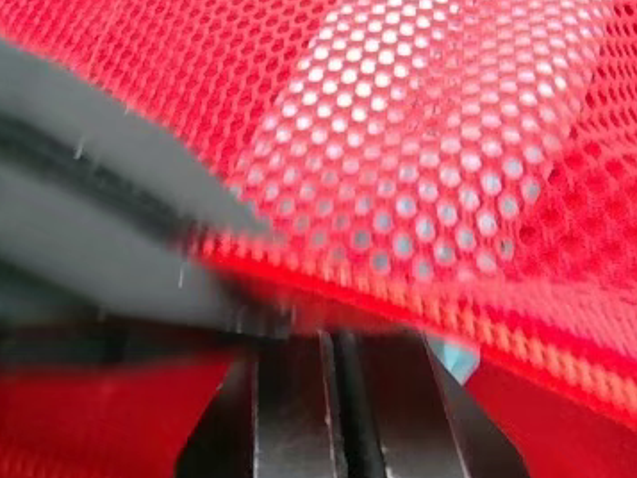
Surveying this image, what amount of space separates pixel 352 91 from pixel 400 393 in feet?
0.192

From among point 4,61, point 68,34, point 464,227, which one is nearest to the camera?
point 4,61

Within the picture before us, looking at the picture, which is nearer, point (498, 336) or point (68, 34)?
point (498, 336)

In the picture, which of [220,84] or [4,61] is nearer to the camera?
[4,61]

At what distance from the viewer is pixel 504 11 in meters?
0.132

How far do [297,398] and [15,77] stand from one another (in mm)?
40

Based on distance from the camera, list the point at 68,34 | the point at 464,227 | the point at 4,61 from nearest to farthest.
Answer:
the point at 4,61 < the point at 464,227 < the point at 68,34

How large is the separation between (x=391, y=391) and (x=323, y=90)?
0.060 m

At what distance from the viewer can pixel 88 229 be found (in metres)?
0.059

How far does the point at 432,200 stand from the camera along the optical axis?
93mm

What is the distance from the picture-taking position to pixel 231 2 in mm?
138

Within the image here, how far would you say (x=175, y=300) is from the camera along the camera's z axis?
2.49 inches

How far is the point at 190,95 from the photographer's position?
0.396 ft

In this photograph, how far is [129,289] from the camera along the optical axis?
2.35 inches

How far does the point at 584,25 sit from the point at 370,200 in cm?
6.6

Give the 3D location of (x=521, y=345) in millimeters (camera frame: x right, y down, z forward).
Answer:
(19, 10, 69)

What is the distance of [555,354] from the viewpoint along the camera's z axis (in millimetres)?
68

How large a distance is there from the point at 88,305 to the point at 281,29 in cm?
8.7

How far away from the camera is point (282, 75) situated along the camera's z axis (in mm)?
121

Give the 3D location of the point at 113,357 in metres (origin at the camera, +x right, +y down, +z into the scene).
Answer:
(-0.020, 0.011, 0.065)

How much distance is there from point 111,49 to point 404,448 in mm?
101

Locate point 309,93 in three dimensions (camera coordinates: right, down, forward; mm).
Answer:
(-2, -24, 114)

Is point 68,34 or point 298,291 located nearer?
point 298,291
